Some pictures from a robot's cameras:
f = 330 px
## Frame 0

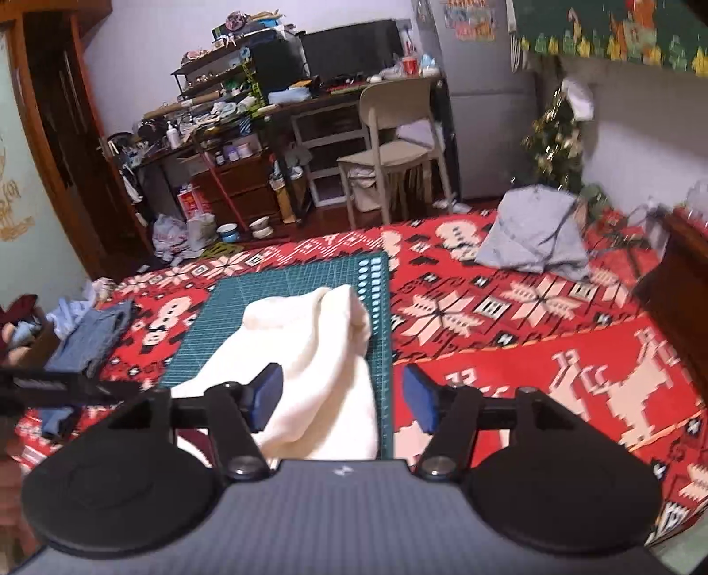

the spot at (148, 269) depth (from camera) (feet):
6.7
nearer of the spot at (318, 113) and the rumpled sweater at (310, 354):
rumpled sweater at (310, 354)
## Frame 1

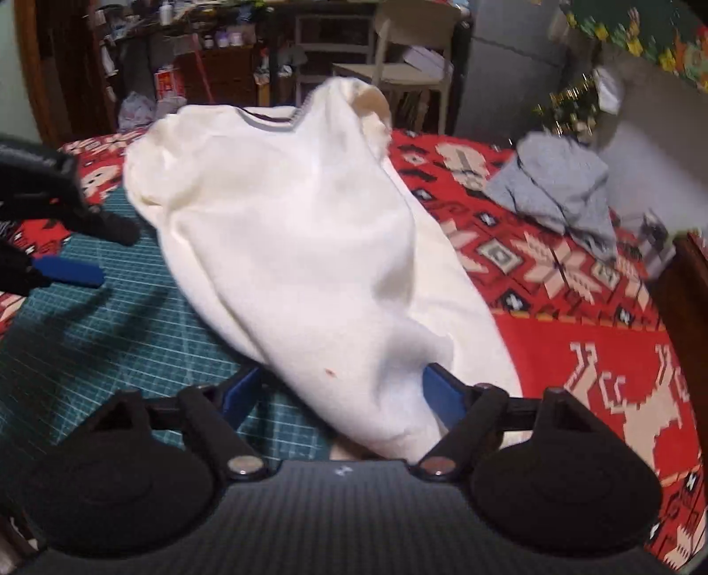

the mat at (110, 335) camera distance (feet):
0.6
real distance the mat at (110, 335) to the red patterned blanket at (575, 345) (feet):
1.1
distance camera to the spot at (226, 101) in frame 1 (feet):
5.3
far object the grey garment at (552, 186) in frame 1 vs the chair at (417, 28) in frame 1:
chair
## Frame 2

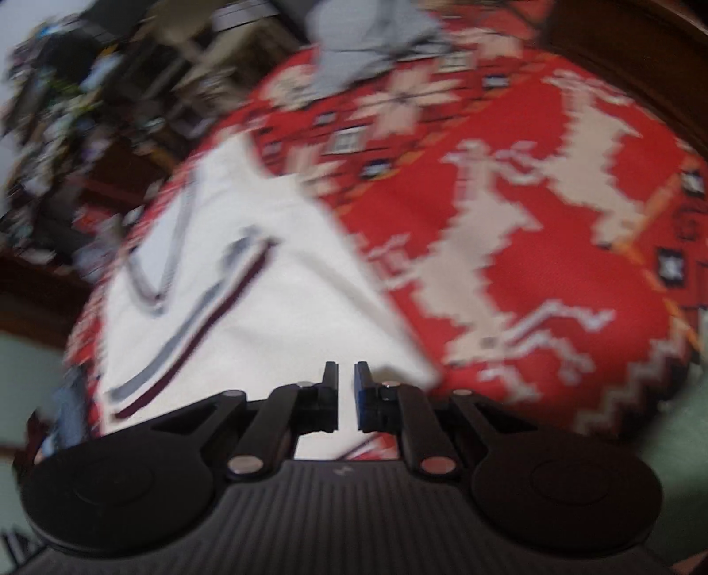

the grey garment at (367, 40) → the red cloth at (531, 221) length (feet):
0.8
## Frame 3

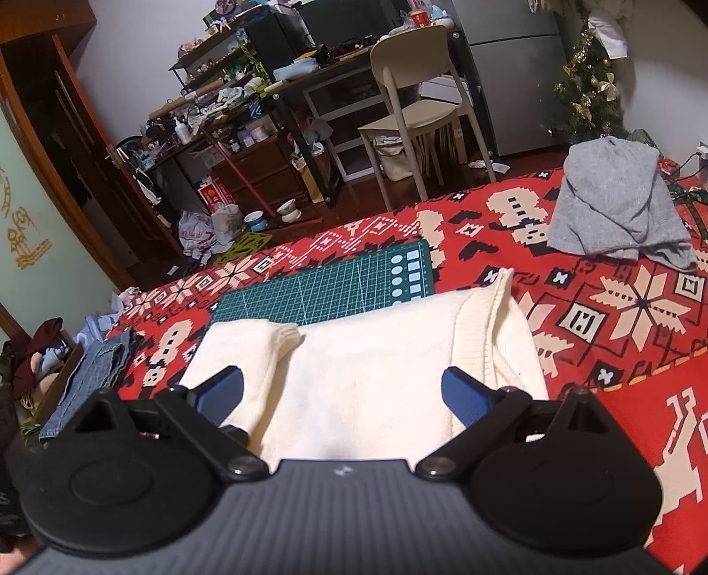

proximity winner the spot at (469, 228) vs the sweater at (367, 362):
sweater at (367, 362)
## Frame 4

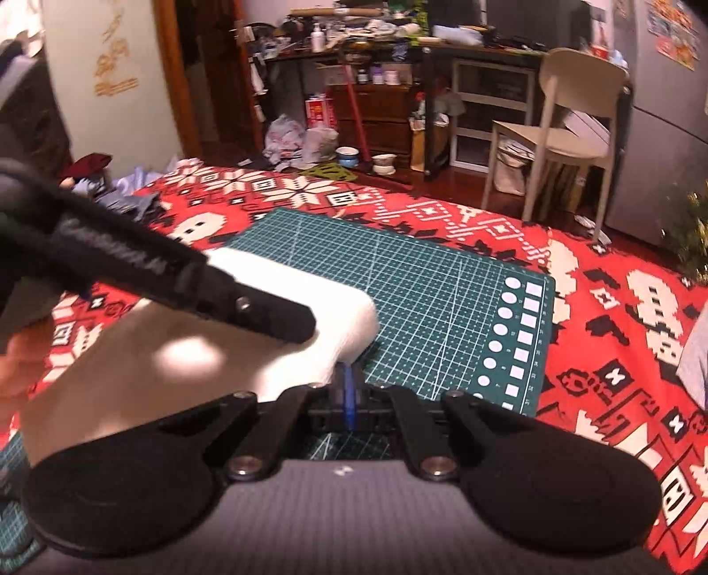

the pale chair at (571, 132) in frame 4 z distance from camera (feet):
3.2
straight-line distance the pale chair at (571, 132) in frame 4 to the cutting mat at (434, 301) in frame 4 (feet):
4.3
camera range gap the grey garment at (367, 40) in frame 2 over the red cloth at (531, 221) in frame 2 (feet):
0.3
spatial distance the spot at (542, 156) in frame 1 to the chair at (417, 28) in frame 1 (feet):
2.8
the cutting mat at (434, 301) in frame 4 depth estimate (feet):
0.8
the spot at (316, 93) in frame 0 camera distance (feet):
5.3
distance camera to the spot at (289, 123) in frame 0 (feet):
6.3
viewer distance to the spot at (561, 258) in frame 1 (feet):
0.9
